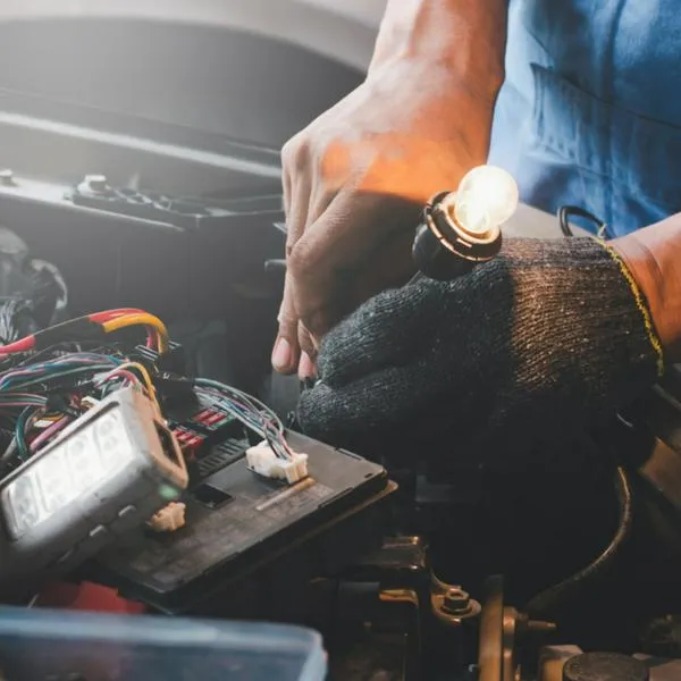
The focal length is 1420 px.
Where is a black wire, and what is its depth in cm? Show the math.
Pixel: (595, 566)
Edge pixels: (544, 616), (630, 485)
Apparent size = √((630 − 544)² + (616 − 485)²) = 157 px
Real size ≈ 7.0 cm
Distance from the camera = focal length × real size / apparent size = 1420 × 7.0 / 157 = 63.3 cm
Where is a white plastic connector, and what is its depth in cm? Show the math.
Pixel: (276, 464)
Edge pixels: (246, 455), (307, 472)
Apparent size = √((307 − 246)² + (472 − 455)²) = 63 px
Real size ≈ 2.6 cm
Distance from the camera = focal length × real size / apparent size = 1420 × 2.6 / 63 = 58.6 cm
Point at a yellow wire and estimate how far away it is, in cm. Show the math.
Pixel: (140, 321)
Edge pixels: (102, 322), (167, 333)
Apparent size = √((167 − 102)² + (333 − 322)²) = 66 px
Real size ≈ 3.3 cm
Distance from the camera = focal length × real size / apparent size = 1420 × 3.3 / 66 = 71.0 cm
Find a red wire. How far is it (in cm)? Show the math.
Pixel: (122, 313)
Edge pixels: (93, 312), (153, 333)
Apparent size = √((153 − 93)² + (333 − 312)²) = 64 px
Real size ≈ 3.2 cm
Distance from the camera = focal length × real size / apparent size = 1420 × 3.2 / 64 = 71.0 cm
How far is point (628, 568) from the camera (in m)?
0.666
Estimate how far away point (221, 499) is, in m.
0.594
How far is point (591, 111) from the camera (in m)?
0.810
